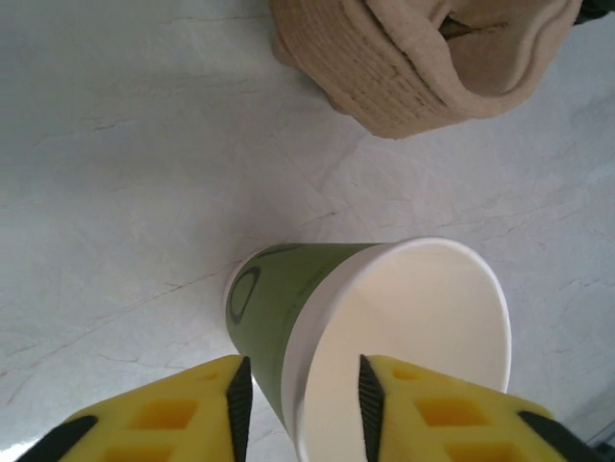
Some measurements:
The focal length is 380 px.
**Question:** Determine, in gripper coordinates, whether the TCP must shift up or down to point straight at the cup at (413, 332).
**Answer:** Down.

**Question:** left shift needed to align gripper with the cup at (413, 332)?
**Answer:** No.

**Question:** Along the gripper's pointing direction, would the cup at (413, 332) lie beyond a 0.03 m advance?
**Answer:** Yes.

